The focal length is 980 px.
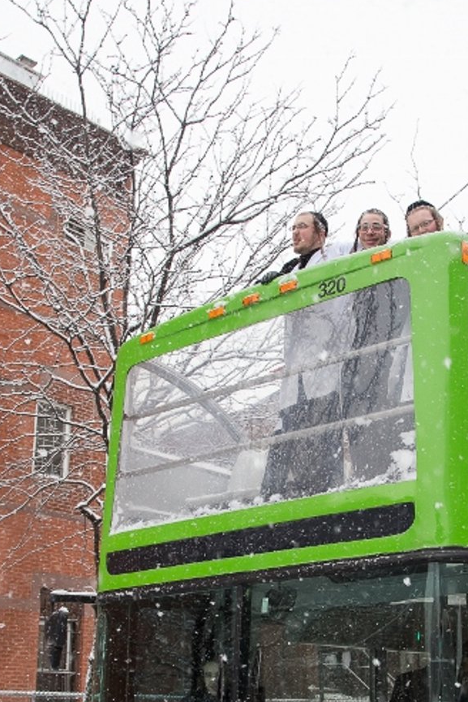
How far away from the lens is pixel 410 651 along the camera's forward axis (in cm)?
389

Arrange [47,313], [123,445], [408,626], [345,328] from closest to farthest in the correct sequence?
[408,626]
[345,328]
[123,445]
[47,313]

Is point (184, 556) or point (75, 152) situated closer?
point (184, 556)

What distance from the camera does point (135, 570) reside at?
17.2ft

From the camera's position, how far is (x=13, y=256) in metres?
16.0

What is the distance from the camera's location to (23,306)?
38.8 ft

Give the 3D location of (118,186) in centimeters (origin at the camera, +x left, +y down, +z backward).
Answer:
(142, -201, -1285)

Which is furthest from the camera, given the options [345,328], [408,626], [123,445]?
[123,445]

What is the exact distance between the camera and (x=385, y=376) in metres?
4.53

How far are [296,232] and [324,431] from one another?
6.70 feet

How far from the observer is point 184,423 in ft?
17.8

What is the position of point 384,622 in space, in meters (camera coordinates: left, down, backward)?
(-0.64, 1.15, -4.03)

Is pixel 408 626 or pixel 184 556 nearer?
pixel 408 626

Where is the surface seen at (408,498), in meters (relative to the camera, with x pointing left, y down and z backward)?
(-0.75, 0.63, -4.14)

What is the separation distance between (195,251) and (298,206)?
4.76ft

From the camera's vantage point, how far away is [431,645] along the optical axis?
3851 millimetres

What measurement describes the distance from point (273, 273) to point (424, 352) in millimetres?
1654

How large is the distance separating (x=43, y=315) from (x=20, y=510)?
3569 mm

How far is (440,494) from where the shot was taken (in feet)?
13.3

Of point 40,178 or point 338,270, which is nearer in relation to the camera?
point 338,270

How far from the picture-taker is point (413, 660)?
3855 mm

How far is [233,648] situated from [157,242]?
842 centimetres

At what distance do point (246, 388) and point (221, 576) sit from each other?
1022 millimetres
